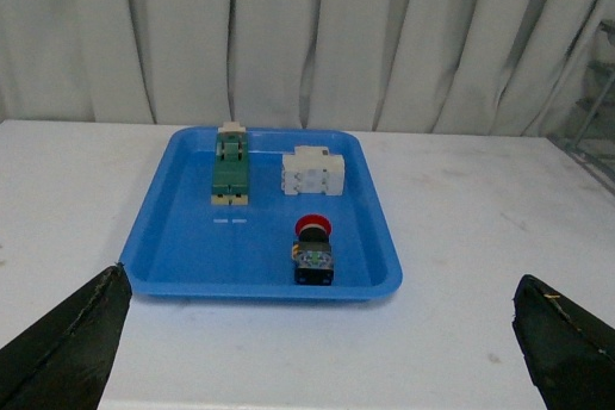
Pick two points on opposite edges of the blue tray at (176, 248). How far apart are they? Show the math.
Real size ≈ 26.0 cm
Edge pixels: (139, 212), (384, 216)
Apparent size = sqrt((384 - 139)^2 + (216 - 212)^2) = 245 px
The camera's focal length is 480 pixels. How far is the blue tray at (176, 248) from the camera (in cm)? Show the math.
Distance from the camera = focal length * real size / apparent size = 480 * 26.0 / 245 = 50.9 cm
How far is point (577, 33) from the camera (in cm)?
64.9
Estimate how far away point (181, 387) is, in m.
0.359
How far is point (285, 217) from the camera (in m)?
0.552
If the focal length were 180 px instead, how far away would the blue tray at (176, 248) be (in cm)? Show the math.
Distance from the camera = focal length * real size / apparent size = 180 * 26.0 / 245 = 19.1 cm
